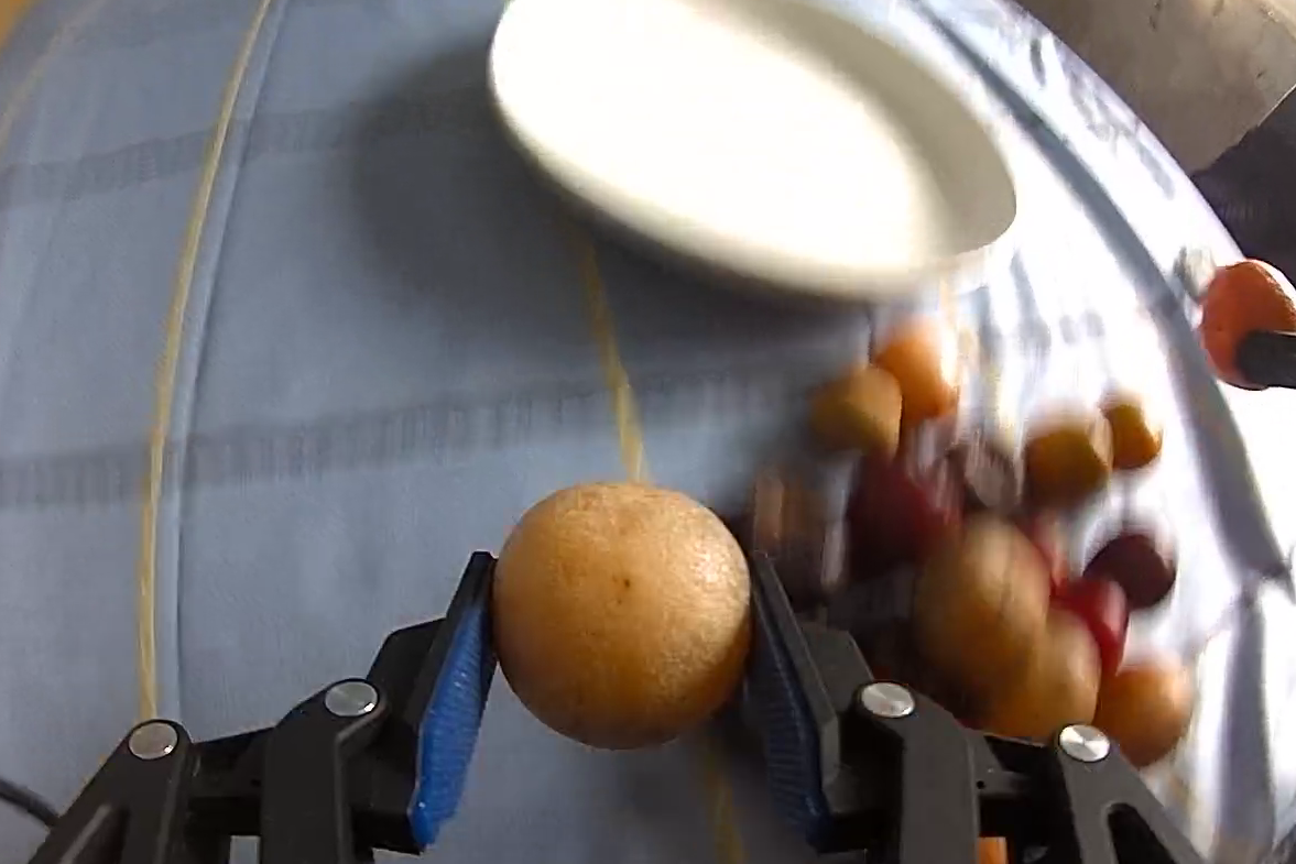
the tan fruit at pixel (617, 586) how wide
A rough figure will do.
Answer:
4 cm
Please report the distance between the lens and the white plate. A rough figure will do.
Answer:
31 cm
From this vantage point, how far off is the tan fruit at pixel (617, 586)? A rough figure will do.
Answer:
10 cm
